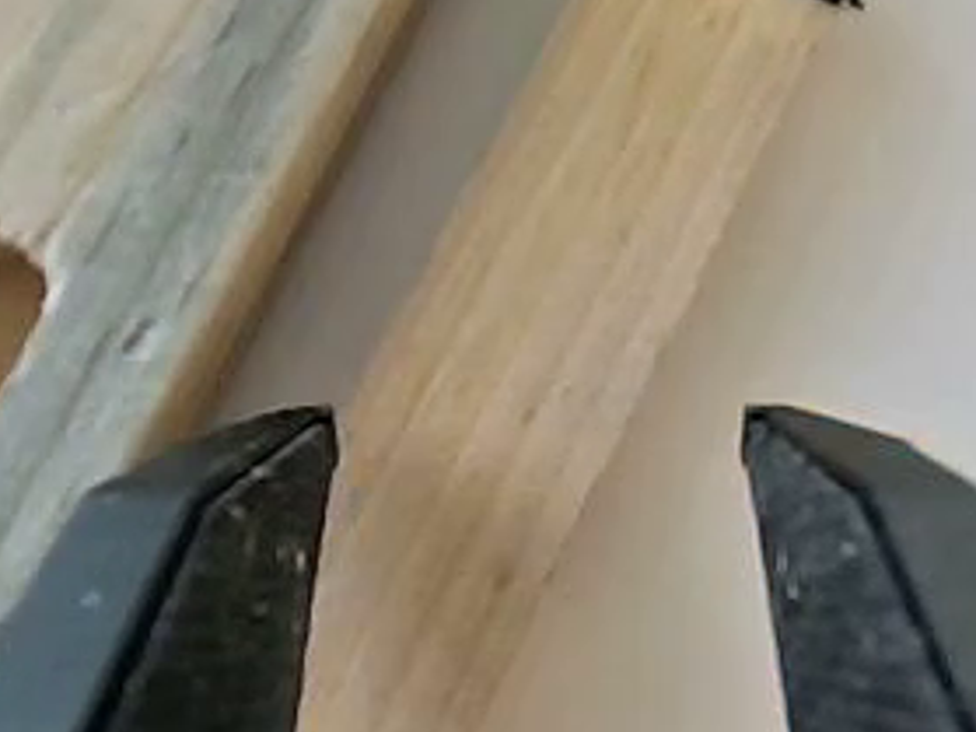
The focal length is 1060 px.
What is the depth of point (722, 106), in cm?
11.1
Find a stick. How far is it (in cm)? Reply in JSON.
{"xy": [508, 373], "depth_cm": 10.5}
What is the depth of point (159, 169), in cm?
9.5
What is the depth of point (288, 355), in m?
0.117
